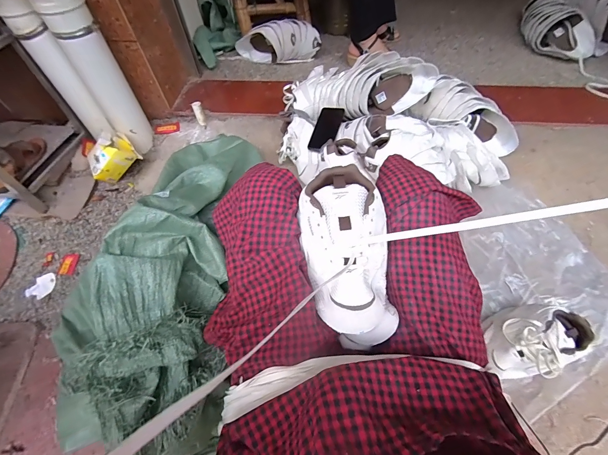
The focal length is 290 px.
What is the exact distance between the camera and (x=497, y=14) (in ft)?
4.275

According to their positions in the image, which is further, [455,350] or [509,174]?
[509,174]

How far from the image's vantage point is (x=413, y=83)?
2.756 feet

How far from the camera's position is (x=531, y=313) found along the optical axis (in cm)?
64.2

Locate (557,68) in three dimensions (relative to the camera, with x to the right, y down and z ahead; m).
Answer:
(0.969, -0.610, 1.112)

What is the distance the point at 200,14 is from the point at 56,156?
2.650ft

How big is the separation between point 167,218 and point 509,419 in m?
0.529

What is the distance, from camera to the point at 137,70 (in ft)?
3.130

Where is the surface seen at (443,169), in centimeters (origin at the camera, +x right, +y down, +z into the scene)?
(33.3, -13.9, 69.4)

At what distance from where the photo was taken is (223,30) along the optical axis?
127.0 cm

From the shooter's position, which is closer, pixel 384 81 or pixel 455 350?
pixel 455 350

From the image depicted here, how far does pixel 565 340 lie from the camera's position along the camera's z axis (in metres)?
0.608

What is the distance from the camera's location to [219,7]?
4.071 feet

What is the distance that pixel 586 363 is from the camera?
655mm

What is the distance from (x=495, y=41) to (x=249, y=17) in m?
1.027

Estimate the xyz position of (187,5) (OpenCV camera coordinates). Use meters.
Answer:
(-0.477, -0.911, 1.195)

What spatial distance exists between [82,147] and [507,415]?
1.342m

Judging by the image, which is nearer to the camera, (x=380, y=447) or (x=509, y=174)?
(x=380, y=447)

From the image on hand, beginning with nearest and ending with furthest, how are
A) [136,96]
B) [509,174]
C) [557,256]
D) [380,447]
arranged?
[380,447] < [557,256] < [509,174] < [136,96]

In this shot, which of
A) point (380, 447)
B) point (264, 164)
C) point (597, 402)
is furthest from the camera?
point (597, 402)

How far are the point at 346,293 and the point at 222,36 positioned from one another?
1.353m

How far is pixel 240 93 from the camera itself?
1.125 m

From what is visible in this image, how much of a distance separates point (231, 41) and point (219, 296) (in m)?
1.199
